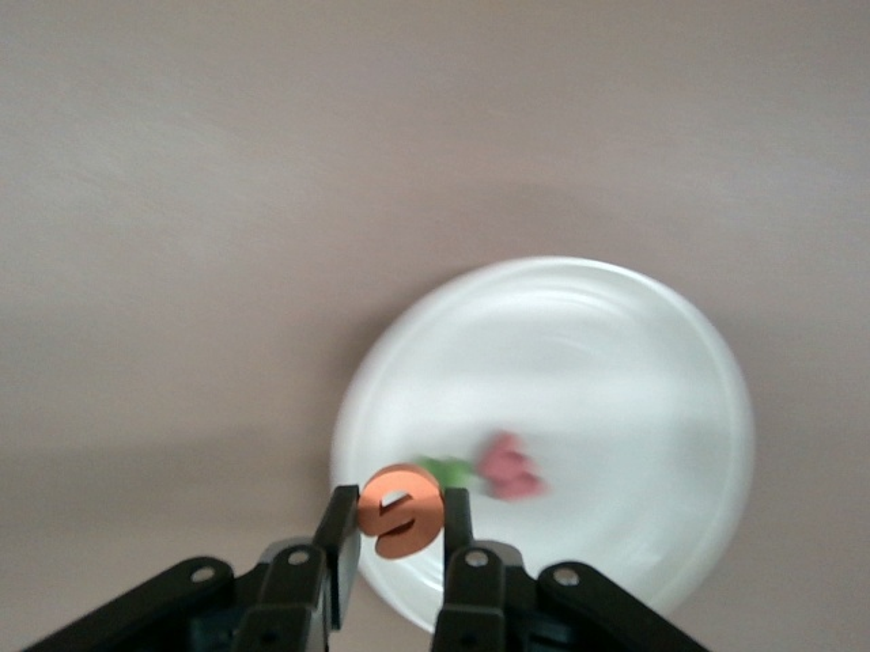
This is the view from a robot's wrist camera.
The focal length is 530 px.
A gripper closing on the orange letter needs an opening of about 1.0 inches.
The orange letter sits 5.9 inches from the camera.
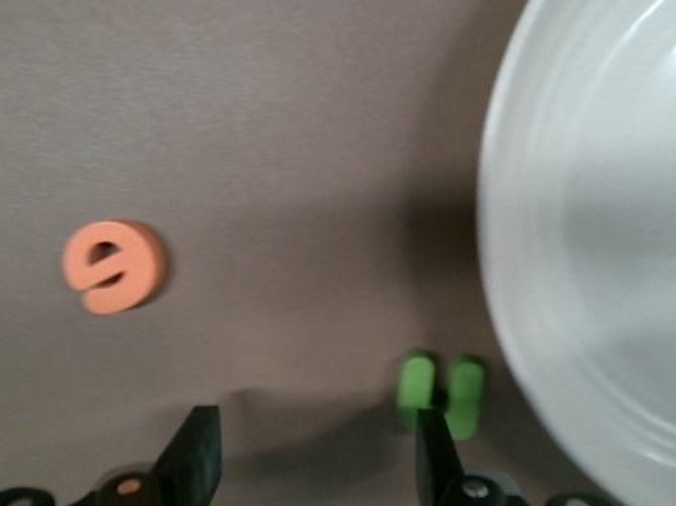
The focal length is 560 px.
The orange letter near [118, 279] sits 6.2 inches from the camera.
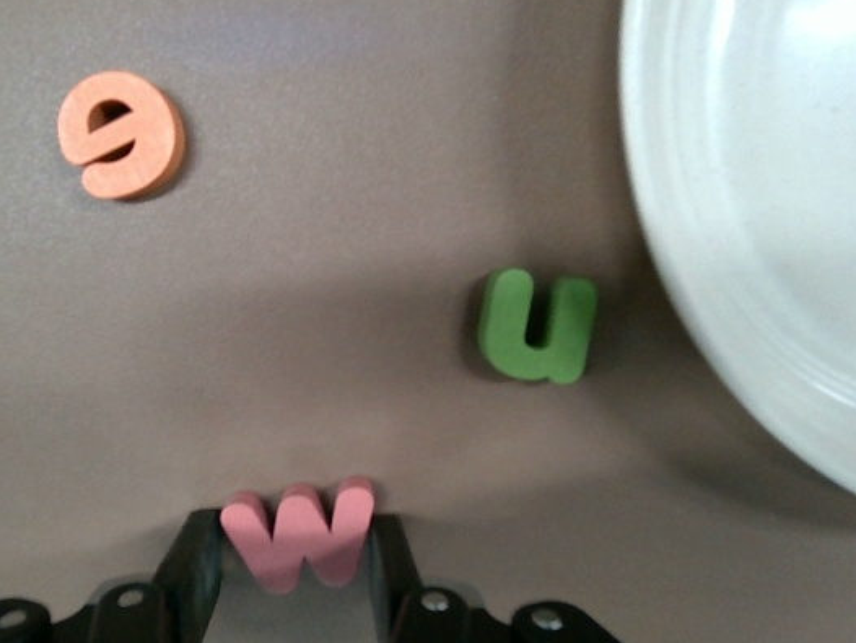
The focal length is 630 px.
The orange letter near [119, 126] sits 5.3 inches from the camera.
